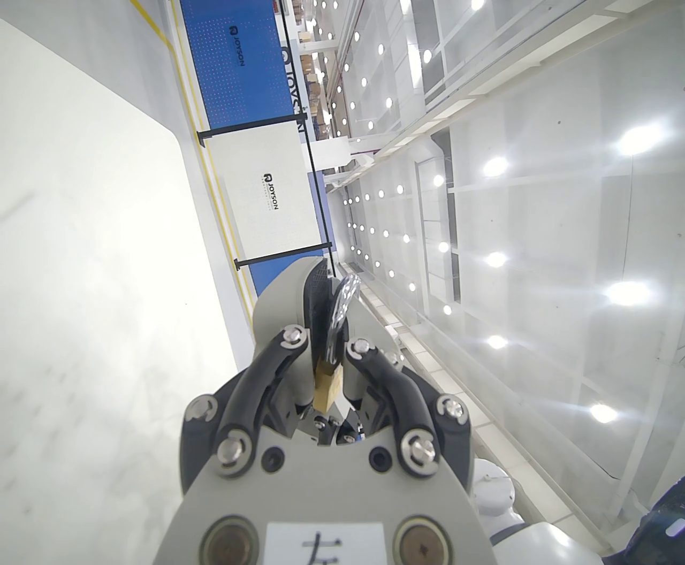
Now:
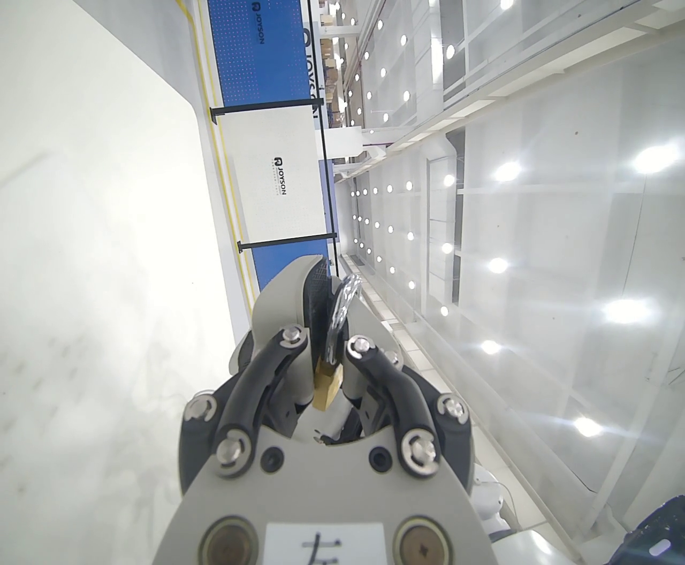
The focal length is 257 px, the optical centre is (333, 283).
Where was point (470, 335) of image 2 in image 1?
[476, 331]
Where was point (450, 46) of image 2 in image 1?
[427, 50]
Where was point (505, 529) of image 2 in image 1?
[518, 523]
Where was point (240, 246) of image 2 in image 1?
[237, 263]
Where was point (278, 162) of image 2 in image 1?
[268, 179]
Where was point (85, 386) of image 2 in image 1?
[84, 411]
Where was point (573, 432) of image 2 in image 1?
[589, 419]
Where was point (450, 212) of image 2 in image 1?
[443, 211]
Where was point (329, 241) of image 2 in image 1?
[325, 250]
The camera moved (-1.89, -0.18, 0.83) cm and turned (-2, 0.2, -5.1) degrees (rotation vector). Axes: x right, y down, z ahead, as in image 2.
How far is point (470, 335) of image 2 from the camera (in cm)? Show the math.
Match in image 1: (476, 331)
Lens distortion: small
Corrected for the turn = (476, 331) rotated by (2, -0.2, 5.1) degrees = (469, 334)
Disparity in x = 469 - 470 = -1 px, too small to triangulate
Depth ≈ 520.0 cm
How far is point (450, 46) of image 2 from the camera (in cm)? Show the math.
Match in image 1: (427, 50)
Lens distortion: too large to triangulate
Depth ≈ 431.6 cm
